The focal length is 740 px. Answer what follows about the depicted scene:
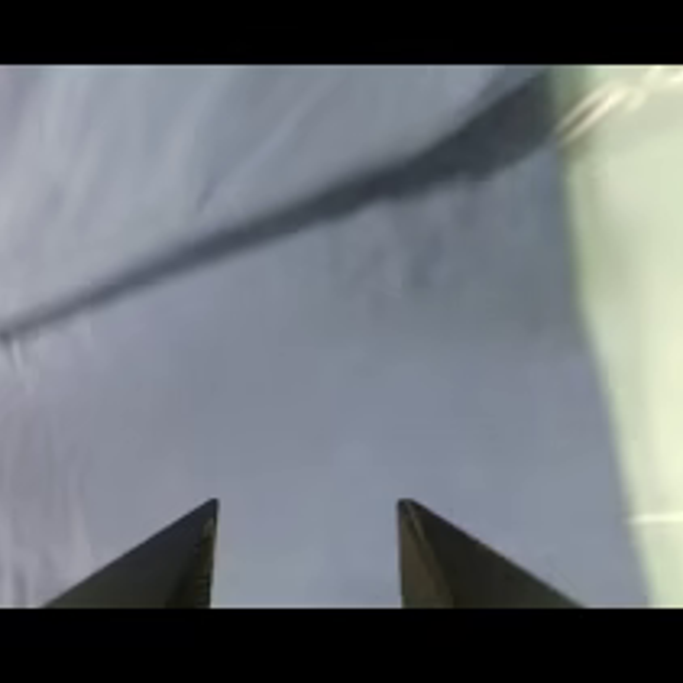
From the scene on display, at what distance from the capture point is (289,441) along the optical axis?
31.9cm

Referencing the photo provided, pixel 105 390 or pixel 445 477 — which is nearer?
pixel 445 477

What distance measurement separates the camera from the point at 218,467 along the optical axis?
0.353 metres

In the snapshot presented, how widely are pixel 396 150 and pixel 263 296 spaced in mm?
87

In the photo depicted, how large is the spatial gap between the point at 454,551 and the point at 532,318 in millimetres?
103

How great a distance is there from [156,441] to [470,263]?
206 millimetres

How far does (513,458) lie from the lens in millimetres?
253

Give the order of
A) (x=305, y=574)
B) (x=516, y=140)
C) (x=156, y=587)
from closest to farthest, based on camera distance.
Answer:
(x=156, y=587) < (x=516, y=140) < (x=305, y=574)

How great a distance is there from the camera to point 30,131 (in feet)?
1.289

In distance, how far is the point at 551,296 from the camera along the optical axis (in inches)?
9.22

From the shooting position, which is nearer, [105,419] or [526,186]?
[526,186]

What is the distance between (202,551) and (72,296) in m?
0.271

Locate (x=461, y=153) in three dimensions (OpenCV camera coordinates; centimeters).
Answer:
(3.8, -6.0, 24.4)

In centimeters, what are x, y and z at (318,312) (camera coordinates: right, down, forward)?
(-0.9, -1.1, 29.4)

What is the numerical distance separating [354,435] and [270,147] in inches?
4.65

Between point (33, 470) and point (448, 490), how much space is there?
310 mm

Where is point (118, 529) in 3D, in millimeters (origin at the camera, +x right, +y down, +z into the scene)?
(-130, 109, 421)

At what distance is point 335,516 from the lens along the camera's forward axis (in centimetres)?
31.1

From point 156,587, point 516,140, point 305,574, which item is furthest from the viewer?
point 305,574

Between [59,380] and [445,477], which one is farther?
[59,380]

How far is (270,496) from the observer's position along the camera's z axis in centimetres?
33.4

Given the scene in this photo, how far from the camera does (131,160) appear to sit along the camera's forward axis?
1.139ft

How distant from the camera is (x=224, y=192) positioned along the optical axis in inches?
12.33
